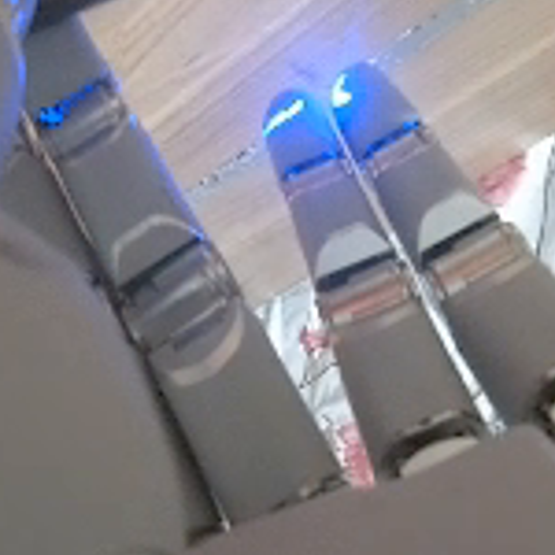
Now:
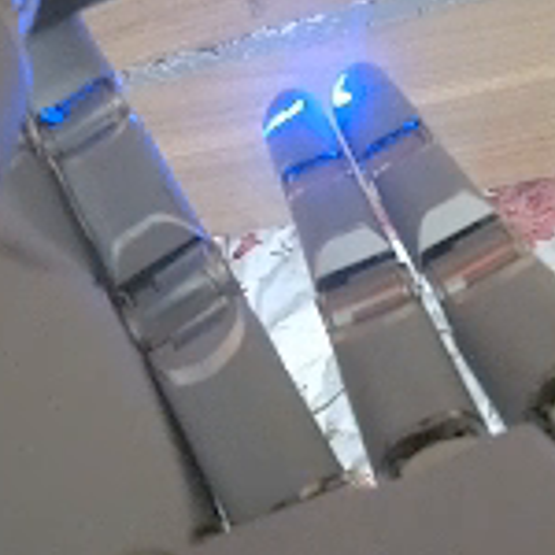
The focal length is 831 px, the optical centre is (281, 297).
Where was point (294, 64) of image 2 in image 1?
hidden
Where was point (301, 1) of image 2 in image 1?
[351, 57]
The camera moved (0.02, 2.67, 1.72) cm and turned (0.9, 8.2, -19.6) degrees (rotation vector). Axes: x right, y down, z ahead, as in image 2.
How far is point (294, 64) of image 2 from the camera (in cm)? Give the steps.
In image 1: hidden, so can't triangulate
Depth ≈ 36.0 cm
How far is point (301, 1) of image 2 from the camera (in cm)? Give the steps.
In image 1: (351, 57)
Lens distortion: small, but non-square pixels can throw off triangulation
Depth ≈ 31.2 cm
